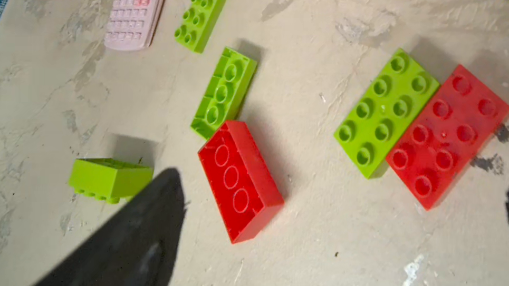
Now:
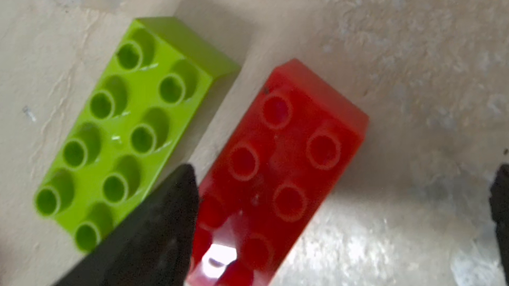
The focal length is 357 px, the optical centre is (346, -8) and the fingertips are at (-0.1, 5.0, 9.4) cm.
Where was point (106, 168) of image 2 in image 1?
[376, 122]
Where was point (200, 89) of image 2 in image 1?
[431, 88]
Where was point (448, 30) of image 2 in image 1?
out of view
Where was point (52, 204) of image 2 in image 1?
[346, 136]
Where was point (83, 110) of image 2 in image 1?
[367, 90]
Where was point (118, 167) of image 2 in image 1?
[383, 122]
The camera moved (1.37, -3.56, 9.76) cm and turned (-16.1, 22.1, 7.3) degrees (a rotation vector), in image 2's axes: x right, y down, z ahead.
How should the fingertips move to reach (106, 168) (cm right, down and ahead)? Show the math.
Same point in image 1: (376, 122)
Lens distortion: small
Corrected for the turn = (376, 122) rotated by (16.1, -22.1, -7.3) degrees = (247, 22)
Disparity in y = 22 - 168 = -146 px
Pixels from centre = 22 - (-8) = 30 px
Depth = (focal length * move down - pixels from centre * move ahead) / disparity = (357 * (-3.56) - 30 * 9.76) / (-146) = (-1270.92 - 292.8) / (-146) = -1563.72 / (-146) = 10.7 cm
Right of the camera ≈ -7.2 cm
Down from the camera ≈ 5.0 cm
From the fingertips = (right, down, depth) - fingertips = (-7.2, 5.0, 10.7) - (-0.1, 5.0, 9.4) = (-7.1, 0.0, 1.3) cm
If I closed now, would that point be between the fingertips? no
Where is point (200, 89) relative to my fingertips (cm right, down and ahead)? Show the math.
Same point in image 1: (431, 88)
Lens distortion: small
Corrected for the turn = (431, 88) rotated by (16.1, -22.1, -7.3) degrees = (295, -19)
Disparity in y = -19 - 89 = -108 px
Pixels from centre = -19 - (-8) = -11 px
Depth = (focal length * move down - pixels from centre * move ahead) / disparity = (357 * (-3.56) - (-11) * 9.76) / (-108) = (-1270.92 - (-107.36)) / (-108) = -1163.56 / (-108) = 10.8 cm
Right of the camera ≈ -4.4 cm
Down from the camera ≈ 2.7 cm
From the fingertips = (right, down, depth) - fingertips = (-4.4, 2.7, 10.8) - (-0.1, 5.0, 9.4) = (-4.3, -2.3, 1.4) cm
If I closed now, would that point be between the fingertips? no
